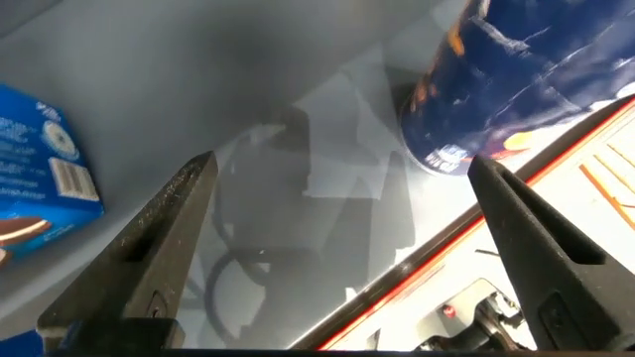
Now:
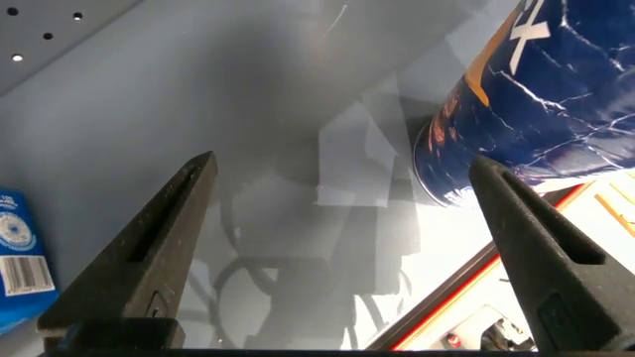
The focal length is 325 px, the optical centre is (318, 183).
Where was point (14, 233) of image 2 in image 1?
[61, 142]
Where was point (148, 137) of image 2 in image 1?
[189, 60]
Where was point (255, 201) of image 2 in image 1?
[296, 125]
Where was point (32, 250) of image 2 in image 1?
[77, 161]
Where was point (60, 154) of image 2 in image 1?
[99, 73]
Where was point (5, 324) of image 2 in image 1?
[57, 225]
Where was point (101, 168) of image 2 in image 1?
[142, 88]
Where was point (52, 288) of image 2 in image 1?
[96, 199]
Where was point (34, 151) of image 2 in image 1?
[73, 69]
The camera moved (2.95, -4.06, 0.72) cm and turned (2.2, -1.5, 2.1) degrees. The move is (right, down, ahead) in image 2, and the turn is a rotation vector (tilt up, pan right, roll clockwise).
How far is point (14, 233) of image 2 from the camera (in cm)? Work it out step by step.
Match in image 1: (61, 142)
Lens distortion: small
Corrected for the turn = (61, 142) rotated by (-2.2, 1.5, -2.1) degrees = (74, 164)
Disparity in y = 164 - 233 = -69 px
Pixels from centre = 164 - 183 = -19 px
Depth = (focal length * move down - pixels from centre * move ahead) / disparity = (325 * (-4.06) - (-19) * 0.72) / (-69) = (-1319.5 - (-13.68)) / (-69) = -1305.82 / (-69) = 18.9 cm
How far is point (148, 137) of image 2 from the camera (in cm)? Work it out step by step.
Match in image 1: (189, 60)
Lens distortion: small
Corrected for the turn = (189, 60) rotated by (-2.2, 1.5, -2.1) degrees = (196, 80)
Disparity in y = 80 - 137 = -57 px
Pixels from centre = 80 - 183 = -103 px
Depth = (focal length * move down - pixels from centre * move ahead) / disparity = (325 * (-4.06) - (-103) * 0.72) / (-57) = (-1319.5 - (-74.16)) / (-57) = -1245.34 / (-57) = 21.8 cm
